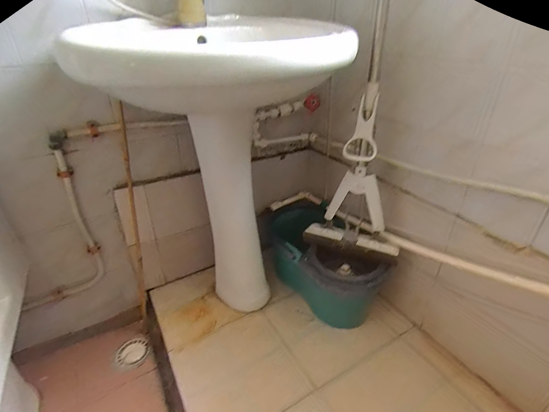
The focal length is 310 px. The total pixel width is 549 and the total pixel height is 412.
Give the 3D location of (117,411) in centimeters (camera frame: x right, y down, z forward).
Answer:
(-41.0, 53.7, 80.8)

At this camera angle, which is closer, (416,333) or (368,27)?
(368,27)

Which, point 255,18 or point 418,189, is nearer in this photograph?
point 418,189

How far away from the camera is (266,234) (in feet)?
3.948

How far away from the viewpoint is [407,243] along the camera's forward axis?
807mm

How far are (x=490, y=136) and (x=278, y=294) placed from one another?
727 millimetres

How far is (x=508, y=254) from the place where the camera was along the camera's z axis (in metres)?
0.652

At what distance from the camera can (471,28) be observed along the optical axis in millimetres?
605

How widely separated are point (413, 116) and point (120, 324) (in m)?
1.118

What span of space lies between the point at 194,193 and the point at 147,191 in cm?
14.3

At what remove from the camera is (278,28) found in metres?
0.791

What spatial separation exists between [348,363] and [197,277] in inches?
23.35

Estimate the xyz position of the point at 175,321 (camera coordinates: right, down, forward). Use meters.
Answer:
(-0.304, 0.355, 0.951)

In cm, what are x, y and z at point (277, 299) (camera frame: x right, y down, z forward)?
(0.8, 30.6, 101.4)

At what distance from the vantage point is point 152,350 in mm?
971

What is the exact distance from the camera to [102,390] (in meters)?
0.851

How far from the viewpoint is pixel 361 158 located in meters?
0.764

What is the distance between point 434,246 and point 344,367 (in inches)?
15.69

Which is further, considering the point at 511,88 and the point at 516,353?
the point at 516,353

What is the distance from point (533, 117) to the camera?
1.841 feet

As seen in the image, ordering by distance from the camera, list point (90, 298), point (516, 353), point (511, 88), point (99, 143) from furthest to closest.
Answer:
point (90, 298) → point (99, 143) → point (516, 353) → point (511, 88)

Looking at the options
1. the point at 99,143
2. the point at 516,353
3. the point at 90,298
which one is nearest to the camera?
the point at 516,353

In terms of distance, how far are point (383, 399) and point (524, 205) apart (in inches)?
21.36
